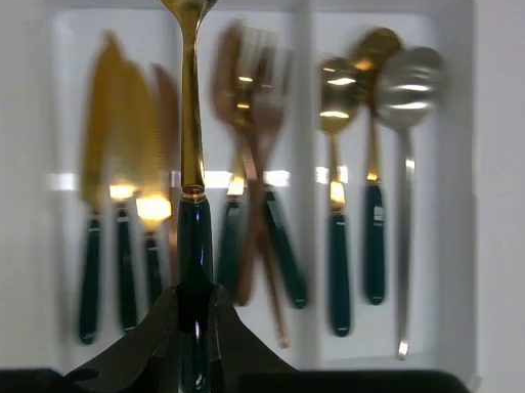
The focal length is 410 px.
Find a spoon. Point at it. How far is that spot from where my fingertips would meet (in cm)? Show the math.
Where the fingertips would meet: pixel (197, 295), depth ~ 14.9 cm
Spoon: pixel (340, 91), depth ~ 26.5 cm
Ahead = object depth - fingertip depth = 26.5 - 14.9 = 11.6 cm
Right of the fingertips ~ 9.0 cm
Down from the fingertips ~ -11.9 cm
Total distance = sqrt(ahead**2 + right**2 + down**2) = sqrt(11.6**2 + 9.0**2 + (-11.9)**2) = 18.9 cm
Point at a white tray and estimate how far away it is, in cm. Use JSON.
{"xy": [319, 28], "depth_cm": 27.1}
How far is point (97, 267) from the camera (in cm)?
26.5
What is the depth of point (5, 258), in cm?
26.6
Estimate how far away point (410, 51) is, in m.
0.267
